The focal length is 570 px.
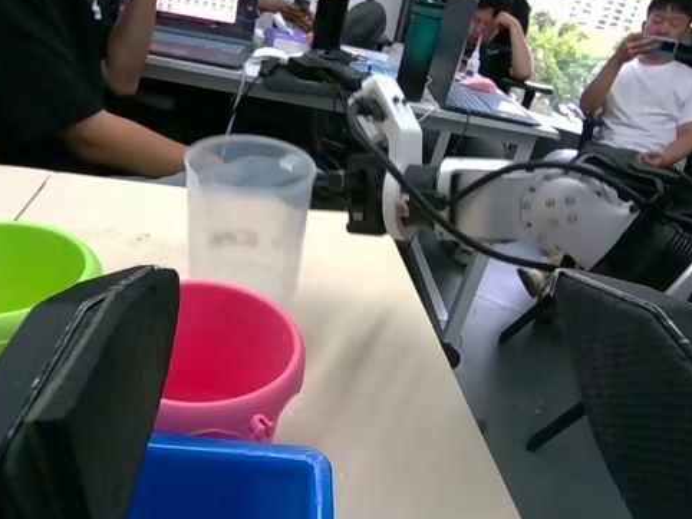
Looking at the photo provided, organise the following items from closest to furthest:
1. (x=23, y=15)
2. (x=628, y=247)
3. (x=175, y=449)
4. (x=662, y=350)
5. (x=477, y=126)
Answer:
(x=662, y=350) → (x=175, y=449) → (x=628, y=247) → (x=23, y=15) → (x=477, y=126)

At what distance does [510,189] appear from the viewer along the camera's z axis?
0.37 metres

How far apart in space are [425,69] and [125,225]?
676mm

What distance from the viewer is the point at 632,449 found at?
0.07 m

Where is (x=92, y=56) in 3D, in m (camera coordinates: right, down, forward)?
(-0.422, -0.338, 0.937)

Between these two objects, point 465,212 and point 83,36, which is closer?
point 465,212

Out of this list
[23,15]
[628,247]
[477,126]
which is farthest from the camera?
[477,126]

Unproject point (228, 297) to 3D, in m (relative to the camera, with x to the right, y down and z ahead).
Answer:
(-0.068, 0.022, 0.330)

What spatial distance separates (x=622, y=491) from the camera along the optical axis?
3.06 inches

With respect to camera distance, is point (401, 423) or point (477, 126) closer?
point (401, 423)

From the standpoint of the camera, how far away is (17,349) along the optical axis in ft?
0.21

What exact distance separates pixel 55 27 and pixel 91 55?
0.367ft

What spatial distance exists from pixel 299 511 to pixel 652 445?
199 mm

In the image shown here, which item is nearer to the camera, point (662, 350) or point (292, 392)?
point (662, 350)

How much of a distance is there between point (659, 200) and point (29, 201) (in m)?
0.61

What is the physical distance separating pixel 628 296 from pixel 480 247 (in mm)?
304

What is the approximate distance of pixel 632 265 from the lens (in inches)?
13.59

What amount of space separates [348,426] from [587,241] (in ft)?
0.67

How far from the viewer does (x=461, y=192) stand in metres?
0.38

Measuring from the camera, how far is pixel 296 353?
0.960 feet

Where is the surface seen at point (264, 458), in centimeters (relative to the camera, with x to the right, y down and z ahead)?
(-3.3, 8.2, 23.4)

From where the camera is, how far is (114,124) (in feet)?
2.81

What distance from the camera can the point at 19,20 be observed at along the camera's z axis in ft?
2.57
